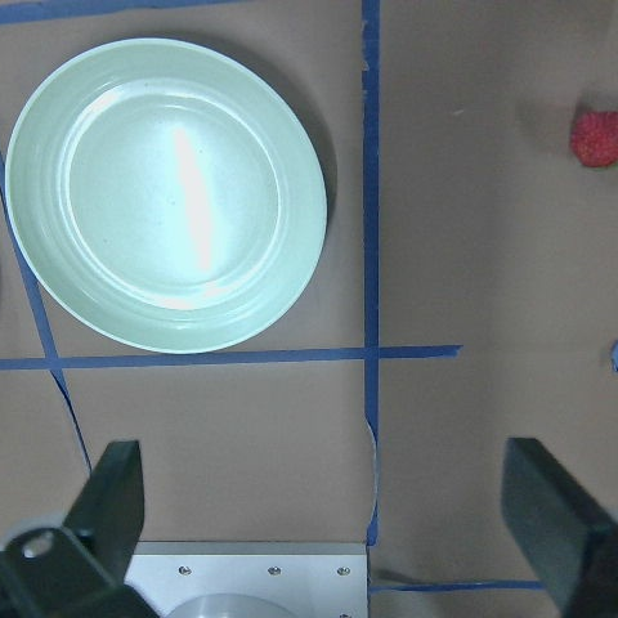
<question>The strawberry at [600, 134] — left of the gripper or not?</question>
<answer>no</answer>
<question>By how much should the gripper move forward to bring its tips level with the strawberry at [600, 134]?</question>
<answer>About 197 millimetres.</answer>
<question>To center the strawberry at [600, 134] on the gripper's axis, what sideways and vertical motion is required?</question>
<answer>161 millimetres to the right and 96 millimetres up.</answer>
